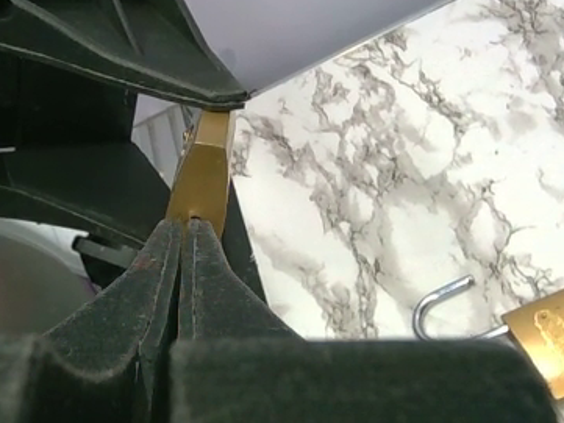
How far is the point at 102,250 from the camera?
45.5 cm

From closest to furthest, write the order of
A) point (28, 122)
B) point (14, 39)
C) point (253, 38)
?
point (14, 39) → point (28, 122) → point (253, 38)

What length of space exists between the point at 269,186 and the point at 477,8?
0.30 meters

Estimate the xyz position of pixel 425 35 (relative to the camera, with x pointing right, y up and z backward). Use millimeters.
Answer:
(158, 196, -684)

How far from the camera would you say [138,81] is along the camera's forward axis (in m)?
0.18

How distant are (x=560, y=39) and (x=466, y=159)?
0.541 ft

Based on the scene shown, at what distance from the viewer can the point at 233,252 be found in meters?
0.61

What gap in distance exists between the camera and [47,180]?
0.22 metres

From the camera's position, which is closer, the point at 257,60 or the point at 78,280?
the point at 78,280

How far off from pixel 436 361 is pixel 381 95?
640 mm

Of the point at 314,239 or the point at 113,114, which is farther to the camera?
the point at 314,239

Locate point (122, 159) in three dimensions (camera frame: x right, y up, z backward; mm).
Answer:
(-66, 21, -247)

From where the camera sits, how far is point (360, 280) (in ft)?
1.77

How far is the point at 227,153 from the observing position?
163mm

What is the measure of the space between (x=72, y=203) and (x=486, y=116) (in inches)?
18.47

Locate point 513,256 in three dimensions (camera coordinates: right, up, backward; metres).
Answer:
(0.179, -0.034, -0.505)

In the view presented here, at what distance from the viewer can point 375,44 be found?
705 millimetres

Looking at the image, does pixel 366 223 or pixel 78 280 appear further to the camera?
pixel 78 280

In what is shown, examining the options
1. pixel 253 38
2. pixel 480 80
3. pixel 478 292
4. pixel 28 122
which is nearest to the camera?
pixel 28 122

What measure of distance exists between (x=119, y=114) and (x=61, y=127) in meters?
0.03

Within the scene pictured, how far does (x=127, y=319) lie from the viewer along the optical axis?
3.43 inches

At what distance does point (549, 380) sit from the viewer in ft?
1.42

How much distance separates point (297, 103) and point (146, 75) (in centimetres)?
52.6
